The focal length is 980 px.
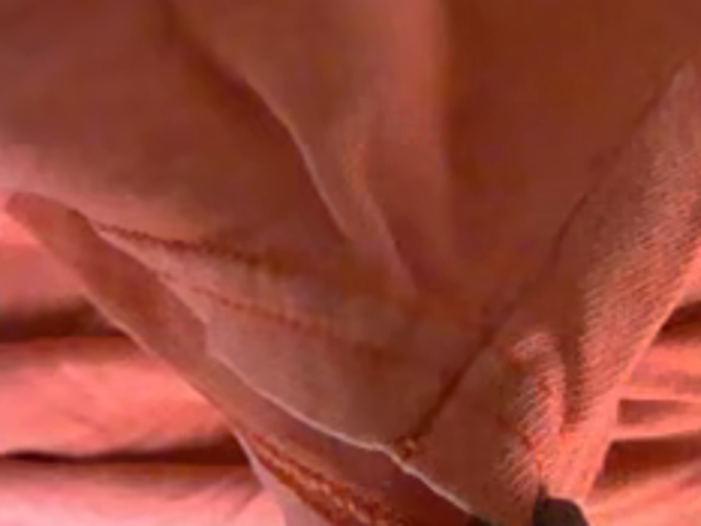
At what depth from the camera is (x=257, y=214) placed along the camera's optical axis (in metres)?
0.175

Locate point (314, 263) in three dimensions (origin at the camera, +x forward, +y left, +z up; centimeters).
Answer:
(16.5, 0.5, 0.0)

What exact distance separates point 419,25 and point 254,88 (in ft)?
0.107

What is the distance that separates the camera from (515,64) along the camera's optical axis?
18.0 centimetres

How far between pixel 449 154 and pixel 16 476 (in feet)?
0.445

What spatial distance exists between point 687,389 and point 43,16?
0.568ft

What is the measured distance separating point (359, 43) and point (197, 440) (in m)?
0.118

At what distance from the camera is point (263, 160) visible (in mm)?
180

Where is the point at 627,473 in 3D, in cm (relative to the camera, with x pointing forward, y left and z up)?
(25.5, -7.4, -5.6)

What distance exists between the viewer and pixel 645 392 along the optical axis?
24.8 cm

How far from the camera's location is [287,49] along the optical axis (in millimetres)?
181

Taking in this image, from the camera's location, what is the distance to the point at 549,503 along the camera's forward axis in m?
0.090

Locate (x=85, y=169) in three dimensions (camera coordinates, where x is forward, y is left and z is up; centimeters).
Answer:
(19.0, 4.7, 1.7)

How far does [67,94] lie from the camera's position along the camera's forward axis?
7.71 inches

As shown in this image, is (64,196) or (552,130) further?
(64,196)

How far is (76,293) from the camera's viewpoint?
0.248m

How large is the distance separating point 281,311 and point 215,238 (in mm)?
22

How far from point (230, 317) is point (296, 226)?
0.72 inches

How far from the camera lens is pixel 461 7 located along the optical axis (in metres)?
0.191
